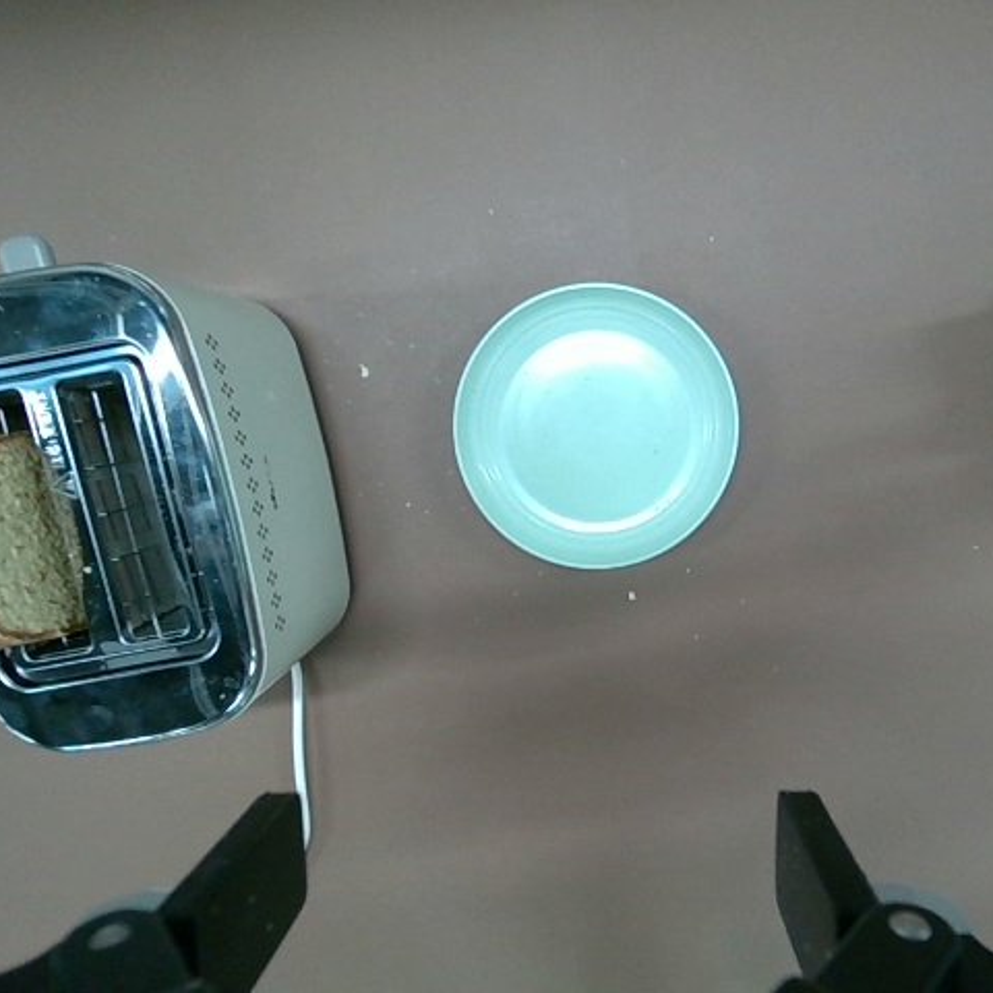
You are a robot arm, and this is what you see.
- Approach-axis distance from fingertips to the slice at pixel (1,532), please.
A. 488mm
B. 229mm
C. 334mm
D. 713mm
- B. 229mm
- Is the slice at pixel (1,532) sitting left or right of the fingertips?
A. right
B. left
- B. left
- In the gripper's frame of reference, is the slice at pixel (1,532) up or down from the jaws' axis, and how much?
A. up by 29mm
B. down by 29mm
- A. up by 29mm
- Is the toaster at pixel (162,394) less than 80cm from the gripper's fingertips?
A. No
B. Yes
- B. Yes
